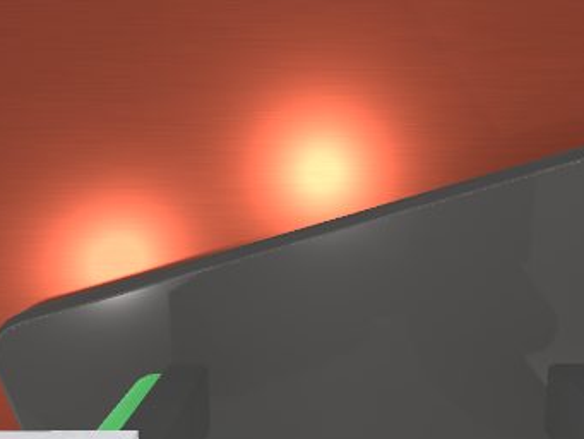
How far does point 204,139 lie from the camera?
11.4 cm

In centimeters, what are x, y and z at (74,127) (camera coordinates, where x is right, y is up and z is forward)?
(-4.7, 2.0, 11.5)

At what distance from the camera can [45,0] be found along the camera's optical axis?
4.41 inches

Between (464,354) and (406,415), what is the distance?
0.019m

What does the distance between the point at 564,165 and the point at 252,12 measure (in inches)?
2.84

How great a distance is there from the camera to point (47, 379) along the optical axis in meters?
0.115

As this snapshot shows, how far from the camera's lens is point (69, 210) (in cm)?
11.8

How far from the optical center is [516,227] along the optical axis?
0.105m

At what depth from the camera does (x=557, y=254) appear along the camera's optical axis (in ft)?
0.346

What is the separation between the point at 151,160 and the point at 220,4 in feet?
0.119

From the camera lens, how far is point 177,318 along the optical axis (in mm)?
112

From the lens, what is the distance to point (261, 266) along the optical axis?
0.109 meters

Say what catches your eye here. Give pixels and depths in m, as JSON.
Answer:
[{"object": "phone", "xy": [375, 336], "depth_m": 0.110}]

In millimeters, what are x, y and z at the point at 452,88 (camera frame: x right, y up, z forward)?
(35, 28, 110)
